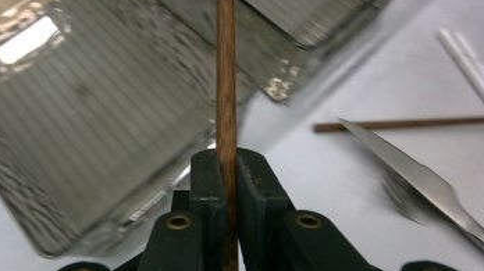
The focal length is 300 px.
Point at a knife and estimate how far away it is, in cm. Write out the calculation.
Pixel: (417, 175)
Edge pixels: (416, 190), (433, 171)
Apparent span = sqrt((433 - 416)**2 + (190 - 171)**2) = 25 px
Physical span ~ 2.0 cm
Depth = focal length * physical span / apparent span = 300 * 2.0 / 25 = 24.0 cm
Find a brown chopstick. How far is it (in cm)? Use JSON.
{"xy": [321, 128], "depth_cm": 25.2}
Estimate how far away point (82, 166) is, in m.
0.246
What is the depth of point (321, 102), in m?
0.265
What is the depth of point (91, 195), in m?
0.238
